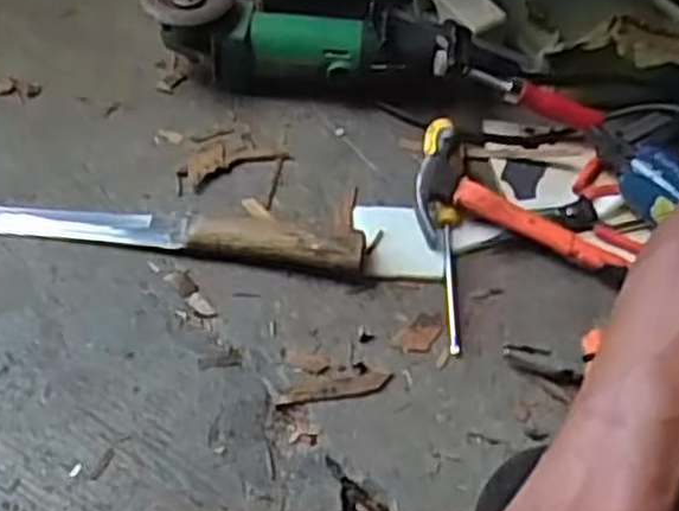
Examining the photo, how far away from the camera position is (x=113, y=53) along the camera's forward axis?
0.82 meters

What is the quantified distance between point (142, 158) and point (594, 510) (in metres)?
0.52

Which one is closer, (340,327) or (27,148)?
(340,327)

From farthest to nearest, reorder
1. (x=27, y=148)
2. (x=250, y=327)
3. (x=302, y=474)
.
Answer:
(x=27, y=148) → (x=250, y=327) → (x=302, y=474)

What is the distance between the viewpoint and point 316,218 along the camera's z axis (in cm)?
73.5

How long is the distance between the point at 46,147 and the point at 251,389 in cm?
29.5

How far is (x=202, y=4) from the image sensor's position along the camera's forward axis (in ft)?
2.50

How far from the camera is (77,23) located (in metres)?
0.86

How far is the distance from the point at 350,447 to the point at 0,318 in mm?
281

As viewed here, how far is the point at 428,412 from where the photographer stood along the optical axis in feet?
2.11

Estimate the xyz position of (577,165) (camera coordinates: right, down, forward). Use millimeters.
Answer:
(206, -79, 784)

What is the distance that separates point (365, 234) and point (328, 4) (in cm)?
31.8

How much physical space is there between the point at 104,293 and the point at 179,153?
155mm

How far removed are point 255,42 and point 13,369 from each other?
13.90 inches

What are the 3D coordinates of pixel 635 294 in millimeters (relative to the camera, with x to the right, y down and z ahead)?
(123, 16, 381)

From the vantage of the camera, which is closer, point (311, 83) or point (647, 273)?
point (647, 273)

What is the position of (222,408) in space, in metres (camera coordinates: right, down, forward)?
(-0.084, 0.109, 0.628)

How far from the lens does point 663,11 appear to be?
882 mm

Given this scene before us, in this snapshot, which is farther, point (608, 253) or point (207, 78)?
point (207, 78)

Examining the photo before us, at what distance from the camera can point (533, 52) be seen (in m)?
0.83

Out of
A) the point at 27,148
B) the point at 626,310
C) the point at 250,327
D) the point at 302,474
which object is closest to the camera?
the point at 626,310

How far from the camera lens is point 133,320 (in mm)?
662

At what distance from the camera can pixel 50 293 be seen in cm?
66.9
